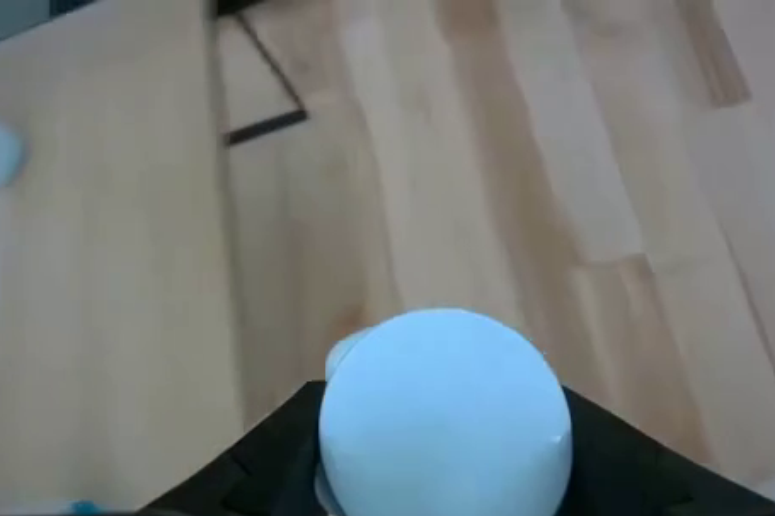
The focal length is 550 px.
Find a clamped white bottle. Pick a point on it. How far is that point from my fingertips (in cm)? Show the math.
Where the fingertips would meet: pixel (422, 409), depth ≈ 11.0 cm
Clamped white bottle: pixel (443, 436), depth ≈ 8.4 cm
Forward = object depth - fingertip depth = 8.4 - 11.0 = -2.6 cm
Right of the fingertips ≈ 0.1 cm
Down from the fingertips ≈ 0.0 cm
Distance = sqrt(forward^2 + right^2 + down^2) = sqrt((-2.6)^2 + 0.1^2 + 0.0^2) = 2.6 cm
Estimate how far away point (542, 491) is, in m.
0.083
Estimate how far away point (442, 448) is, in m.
0.084
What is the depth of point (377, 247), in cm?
38.4
